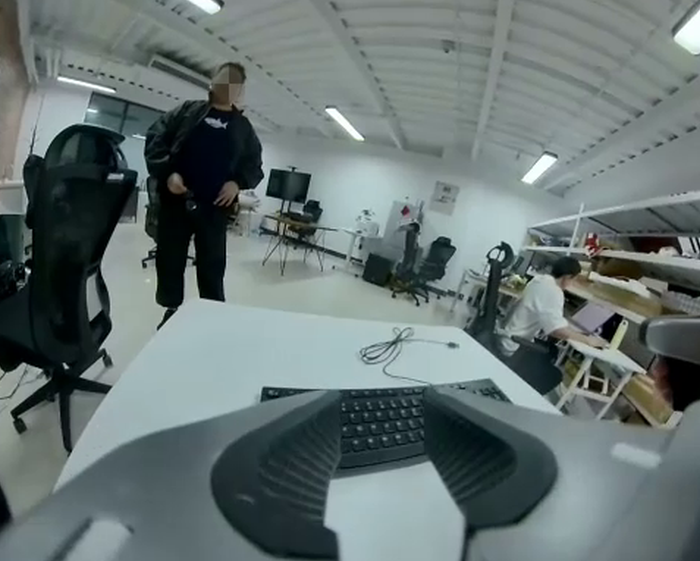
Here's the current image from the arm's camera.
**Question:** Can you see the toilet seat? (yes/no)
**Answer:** No

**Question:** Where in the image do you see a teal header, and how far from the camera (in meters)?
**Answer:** Not visible

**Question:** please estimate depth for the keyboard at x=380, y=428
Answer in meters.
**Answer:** 0.26 metres

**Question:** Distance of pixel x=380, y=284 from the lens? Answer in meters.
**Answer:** 3.54 metres

